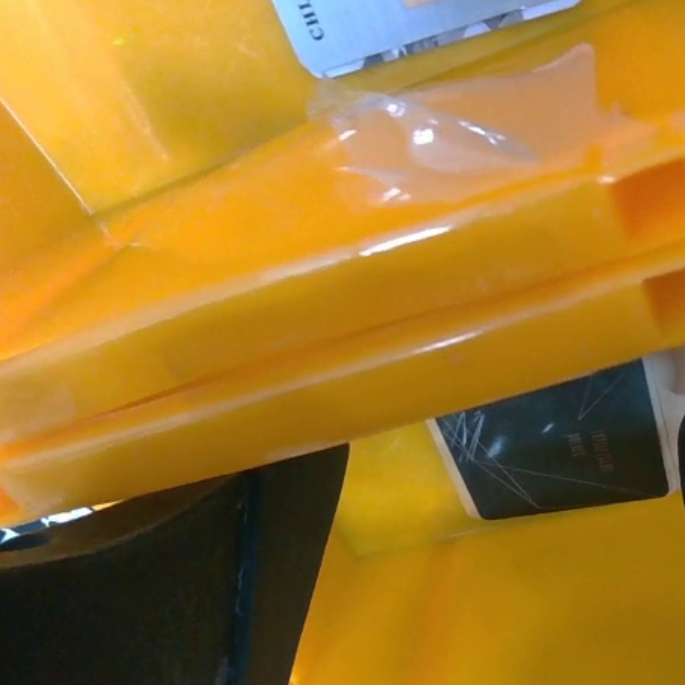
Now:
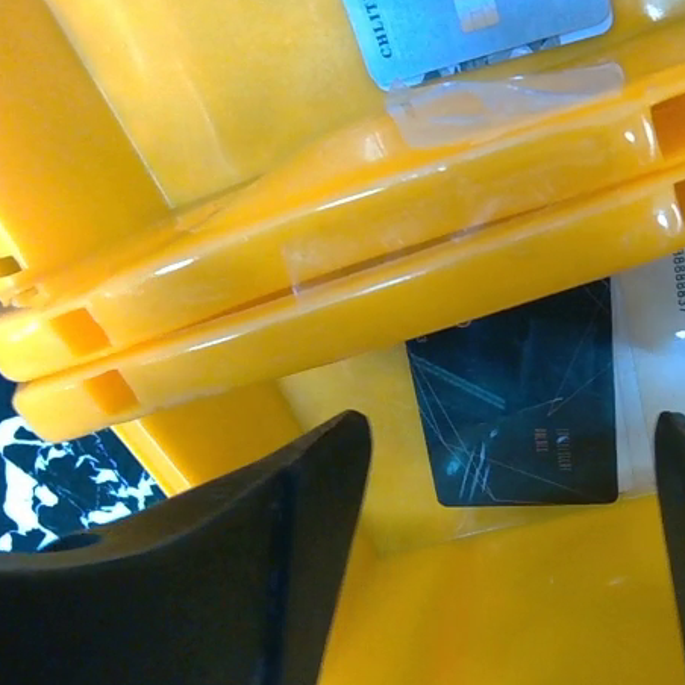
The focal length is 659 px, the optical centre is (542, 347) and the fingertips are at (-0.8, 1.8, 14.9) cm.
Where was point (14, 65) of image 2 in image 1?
out of view
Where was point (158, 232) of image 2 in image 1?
[76, 249]
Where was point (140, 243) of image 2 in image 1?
[54, 268]
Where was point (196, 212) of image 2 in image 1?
[121, 221]
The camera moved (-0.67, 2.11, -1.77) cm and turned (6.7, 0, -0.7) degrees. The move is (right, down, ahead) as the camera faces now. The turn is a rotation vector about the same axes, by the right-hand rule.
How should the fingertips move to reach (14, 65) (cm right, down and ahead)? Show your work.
Match in image 1: out of view, so can't triangulate
Estimated depth ~ 13.3 cm
Right of the camera ~ -10.8 cm
Down from the camera ~ -5.8 cm
Offset = (right, down, depth) - fingertips = (-10.8, -5.8, 13.3) - (-0.8, 1.8, 14.9) = (-10.0, -7.6, -1.6) cm
Is that point where the fingertips would close? no
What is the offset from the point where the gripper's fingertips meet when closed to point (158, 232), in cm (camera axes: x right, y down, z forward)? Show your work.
Match in image 1: (76, 249)
Lens distortion: small
With the camera's turn undone = (76, 249) rotated by (-6.7, 0, 0.7) degrees = (82, 321)
Parallax in y = 321 - 232 = 89 px
Pixels from centre = 321 - 347 = -26 px
Depth = (focal length * move down - pixels from centre * move ahead) / parallax = (659 * 2.11 - (-26) * (-1.77)) / 89 = (1390.49 - 46.02) / 89 = 1344.47 / 89 = 15.1 cm
Right of the camera = (x - centre x) * depth / focal length = (158 - 542) * 15.1 / 659 = -8.8 cm
Down from the camera = (y - centre y) * depth / focal length = (232 - 347) * 15.1 / 659 = -2.6 cm
Offset = (right, down, depth) - fingertips = (-8.8, -2.6, 15.1) - (-0.8, 1.8, 14.9) = (-8.0, -4.4, 0.2) cm
Is that point where the fingertips would close? no
